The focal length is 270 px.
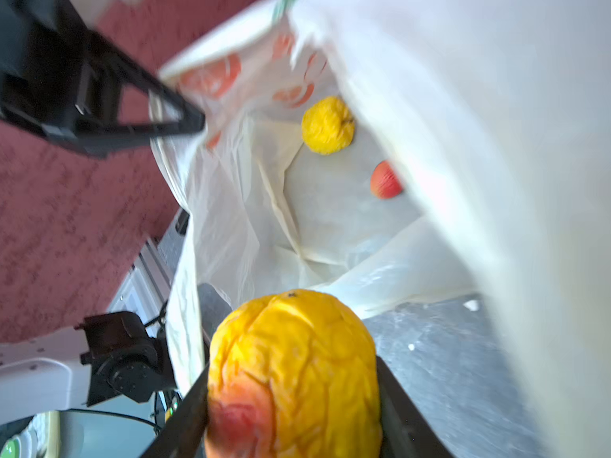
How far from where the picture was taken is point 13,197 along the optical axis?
40.4 cm

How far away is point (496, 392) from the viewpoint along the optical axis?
21.9cm

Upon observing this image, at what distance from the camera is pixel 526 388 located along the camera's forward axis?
0.210 m

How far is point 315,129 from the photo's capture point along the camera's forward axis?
0.336 m

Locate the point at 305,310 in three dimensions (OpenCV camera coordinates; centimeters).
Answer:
(0.0, 2.2, 7.9)

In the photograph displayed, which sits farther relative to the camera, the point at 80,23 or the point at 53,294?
the point at 53,294

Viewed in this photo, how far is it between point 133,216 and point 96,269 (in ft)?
0.429

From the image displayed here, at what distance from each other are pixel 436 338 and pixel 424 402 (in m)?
0.051

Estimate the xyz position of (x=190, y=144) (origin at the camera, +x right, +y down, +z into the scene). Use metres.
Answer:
(-0.087, -0.059, 0.195)

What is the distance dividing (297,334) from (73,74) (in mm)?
188

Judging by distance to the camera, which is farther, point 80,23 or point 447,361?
point 447,361

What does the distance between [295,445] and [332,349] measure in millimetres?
22

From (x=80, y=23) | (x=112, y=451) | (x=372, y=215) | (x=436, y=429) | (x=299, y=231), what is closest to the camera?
(x=80, y=23)

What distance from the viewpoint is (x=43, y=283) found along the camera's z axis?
0.483 metres

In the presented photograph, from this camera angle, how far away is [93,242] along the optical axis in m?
0.513

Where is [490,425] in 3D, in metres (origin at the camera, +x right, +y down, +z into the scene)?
(0.141, 0.141, 0.215)

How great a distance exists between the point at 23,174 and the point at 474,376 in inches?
25.58

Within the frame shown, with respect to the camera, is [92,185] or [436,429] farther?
[92,185]

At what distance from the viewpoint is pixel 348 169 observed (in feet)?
1.153

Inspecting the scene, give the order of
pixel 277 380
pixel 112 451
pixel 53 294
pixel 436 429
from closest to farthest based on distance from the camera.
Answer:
pixel 277 380, pixel 436 429, pixel 112 451, pixel 53 294

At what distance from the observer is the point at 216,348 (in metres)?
0.077

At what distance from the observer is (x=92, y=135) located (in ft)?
0.507

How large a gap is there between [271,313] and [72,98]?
171mm
